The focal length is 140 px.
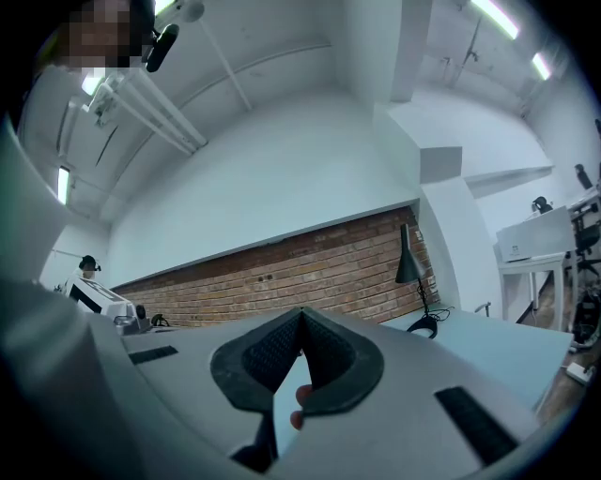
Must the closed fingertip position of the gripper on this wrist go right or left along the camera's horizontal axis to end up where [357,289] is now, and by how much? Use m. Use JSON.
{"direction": "right", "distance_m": 0.337}

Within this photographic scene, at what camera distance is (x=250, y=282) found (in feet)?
3.094

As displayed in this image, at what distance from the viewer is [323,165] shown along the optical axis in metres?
0.885

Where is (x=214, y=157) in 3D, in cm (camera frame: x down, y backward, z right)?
(-80.3, -115.0, -87.3)

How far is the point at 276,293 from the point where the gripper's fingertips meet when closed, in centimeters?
86.2

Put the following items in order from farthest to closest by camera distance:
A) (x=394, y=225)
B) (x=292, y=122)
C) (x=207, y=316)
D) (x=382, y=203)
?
(x=292, y=122) > (x=207, y=316) > (x=394, y=225) > (x=382, y=203)

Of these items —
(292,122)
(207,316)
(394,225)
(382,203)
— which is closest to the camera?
(382,203)

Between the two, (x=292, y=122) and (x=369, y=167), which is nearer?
(x=369, y=167)

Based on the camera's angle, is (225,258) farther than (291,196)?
Yes

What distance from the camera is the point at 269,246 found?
3.205 feet

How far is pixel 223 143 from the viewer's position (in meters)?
1.176

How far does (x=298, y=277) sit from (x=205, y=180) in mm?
1196

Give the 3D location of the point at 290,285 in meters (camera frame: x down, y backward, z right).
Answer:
(0.302, -0.887, -0.080)

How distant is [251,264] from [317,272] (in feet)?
1.564

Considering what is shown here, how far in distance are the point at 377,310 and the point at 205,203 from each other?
1.487 metres

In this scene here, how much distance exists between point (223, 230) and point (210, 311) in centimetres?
68.2

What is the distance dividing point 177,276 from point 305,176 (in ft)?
4.935

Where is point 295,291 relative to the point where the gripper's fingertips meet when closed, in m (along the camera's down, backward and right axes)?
(0.281, -0.766, -0.042)

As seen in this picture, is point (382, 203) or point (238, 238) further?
point (238, 238)

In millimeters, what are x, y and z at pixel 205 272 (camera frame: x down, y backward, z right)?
(282, -1040, -826)

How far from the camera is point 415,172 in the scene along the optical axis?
25.92 inches

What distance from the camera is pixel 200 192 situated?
1.073m

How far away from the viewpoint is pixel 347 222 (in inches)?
35.62

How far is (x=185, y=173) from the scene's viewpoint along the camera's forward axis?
3.979ft

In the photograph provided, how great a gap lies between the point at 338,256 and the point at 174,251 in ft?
4.516

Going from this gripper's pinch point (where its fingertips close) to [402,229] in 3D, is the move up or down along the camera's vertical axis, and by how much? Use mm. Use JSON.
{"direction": "up", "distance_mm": 103}

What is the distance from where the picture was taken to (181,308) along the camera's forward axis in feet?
3.342
